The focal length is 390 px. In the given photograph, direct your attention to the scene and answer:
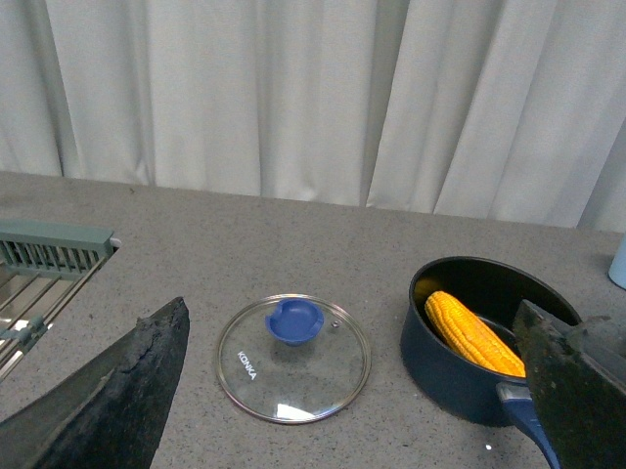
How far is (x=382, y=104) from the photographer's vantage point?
0.630 meters

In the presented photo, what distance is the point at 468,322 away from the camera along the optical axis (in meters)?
0.401

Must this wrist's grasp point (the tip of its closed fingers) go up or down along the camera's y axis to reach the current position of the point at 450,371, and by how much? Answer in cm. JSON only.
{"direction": "down", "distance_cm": 10.1}

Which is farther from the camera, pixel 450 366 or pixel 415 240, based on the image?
pixel 415 240

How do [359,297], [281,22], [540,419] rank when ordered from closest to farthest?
[540,419]
[359,297]
[281,22]

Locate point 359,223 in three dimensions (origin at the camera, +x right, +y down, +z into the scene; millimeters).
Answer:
(82, -30, 679)

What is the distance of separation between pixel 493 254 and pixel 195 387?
49.0 centimetres

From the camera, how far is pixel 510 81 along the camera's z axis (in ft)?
1.872

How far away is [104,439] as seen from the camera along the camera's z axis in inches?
2.58

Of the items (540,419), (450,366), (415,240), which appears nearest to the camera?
(540,419)

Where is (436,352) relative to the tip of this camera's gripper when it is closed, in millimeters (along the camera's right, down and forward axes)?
(104, 84, 255)

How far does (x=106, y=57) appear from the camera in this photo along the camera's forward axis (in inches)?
24.55

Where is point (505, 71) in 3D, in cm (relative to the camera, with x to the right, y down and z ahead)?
(28.1, -24.6, 56.4)

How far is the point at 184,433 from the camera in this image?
0.349 meters

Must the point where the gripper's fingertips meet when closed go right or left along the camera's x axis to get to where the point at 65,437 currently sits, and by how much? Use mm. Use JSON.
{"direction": "left", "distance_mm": 47}

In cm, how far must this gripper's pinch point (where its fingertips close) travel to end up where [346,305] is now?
41.1

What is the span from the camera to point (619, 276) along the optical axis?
1.893 ft

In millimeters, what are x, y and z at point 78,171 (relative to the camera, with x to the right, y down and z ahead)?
(-462, -137, 766)

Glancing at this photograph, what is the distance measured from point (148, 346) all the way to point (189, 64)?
2.101ft

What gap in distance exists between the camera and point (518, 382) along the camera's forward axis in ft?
1.048

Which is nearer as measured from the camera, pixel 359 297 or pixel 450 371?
pixel 450 371

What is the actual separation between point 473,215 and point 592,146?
210 millimetres

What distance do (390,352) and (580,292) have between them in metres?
0.329

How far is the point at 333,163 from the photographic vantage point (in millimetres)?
683

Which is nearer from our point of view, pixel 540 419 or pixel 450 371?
pixel 540 419

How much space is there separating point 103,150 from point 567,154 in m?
0.816

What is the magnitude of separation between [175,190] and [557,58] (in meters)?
0.665
